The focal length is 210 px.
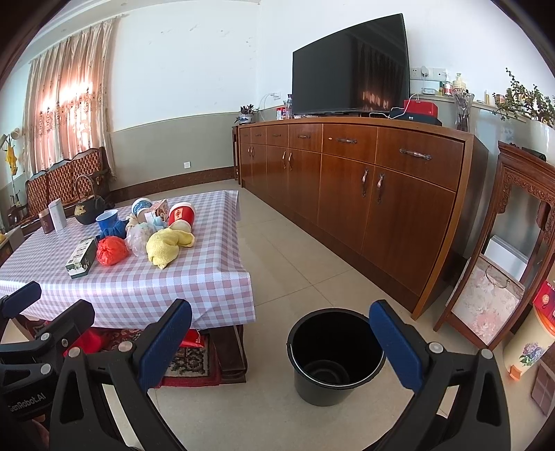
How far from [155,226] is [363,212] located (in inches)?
33.56

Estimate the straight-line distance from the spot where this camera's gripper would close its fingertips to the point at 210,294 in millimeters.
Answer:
259

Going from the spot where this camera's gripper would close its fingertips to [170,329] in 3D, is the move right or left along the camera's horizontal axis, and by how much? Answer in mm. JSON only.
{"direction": "left", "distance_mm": 51}

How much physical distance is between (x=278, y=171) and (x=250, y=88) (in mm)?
1842

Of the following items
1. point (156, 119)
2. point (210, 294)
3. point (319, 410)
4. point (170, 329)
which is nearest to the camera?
point (170, 329)

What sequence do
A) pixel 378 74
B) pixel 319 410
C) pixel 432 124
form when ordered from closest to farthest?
pixel 319 410 → pixel 432 124 → pixel 378 74

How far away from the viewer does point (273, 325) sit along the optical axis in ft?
2.571

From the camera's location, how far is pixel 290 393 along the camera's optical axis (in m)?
0.530

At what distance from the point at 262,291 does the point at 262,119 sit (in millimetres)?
2294

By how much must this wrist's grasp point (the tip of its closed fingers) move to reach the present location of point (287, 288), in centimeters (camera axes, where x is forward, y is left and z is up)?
(84.5, -3.3, -19.2)

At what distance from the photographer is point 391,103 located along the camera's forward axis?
84.7 cm

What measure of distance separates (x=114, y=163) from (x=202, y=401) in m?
2.937

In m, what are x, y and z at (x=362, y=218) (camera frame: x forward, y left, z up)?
(0.959, -0.391, 0.098)

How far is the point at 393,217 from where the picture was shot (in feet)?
2.600

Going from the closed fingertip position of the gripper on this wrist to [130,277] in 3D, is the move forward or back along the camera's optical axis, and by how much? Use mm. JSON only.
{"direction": "forward", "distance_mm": 195}

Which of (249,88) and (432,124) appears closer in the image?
(432,124)

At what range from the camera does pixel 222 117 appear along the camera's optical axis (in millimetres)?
2469

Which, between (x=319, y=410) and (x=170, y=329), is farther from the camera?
(x=319, y=410)

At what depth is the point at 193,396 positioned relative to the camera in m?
0.496

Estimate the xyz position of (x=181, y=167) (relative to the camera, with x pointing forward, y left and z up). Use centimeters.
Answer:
(255.7, 133.7, 98.0)

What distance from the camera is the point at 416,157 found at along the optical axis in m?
0.620

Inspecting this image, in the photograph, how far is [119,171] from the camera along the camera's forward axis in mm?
2152

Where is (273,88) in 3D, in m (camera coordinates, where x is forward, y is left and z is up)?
(2.092, 0.079, 1.805)

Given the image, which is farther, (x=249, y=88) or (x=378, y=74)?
(x=249, y=88)

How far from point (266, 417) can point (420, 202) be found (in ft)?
2.891

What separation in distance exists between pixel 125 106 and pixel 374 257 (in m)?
3.174

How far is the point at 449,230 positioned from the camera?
56.1cm
